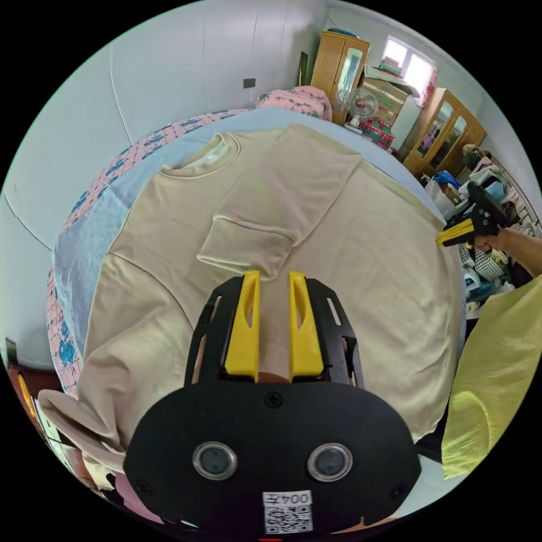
How much greater is the camera distance to the surface at column 396, row 239 than to the surface at column 182, row 366? Answer: 13.8 cm.
Check the photo: how much farther is the surface at column 400, row 336 than the surface at column 289, row 400? Answer: 17.2 cm.
Checking: how far is the surface at column 315, row 141 from my camera right now? Answer: 38.7 cm.
Tell me how far into the scene the surface at column 319, row 254 sits, measured from the camera. Answer: 25.9 cm.
What's the range from the camera to the surface at column 269, row 227? Answer: 25.0 cm.
distance the surface at column 315, row 141 and the surface at column 182, row 366 Answer: 63.1 cm.
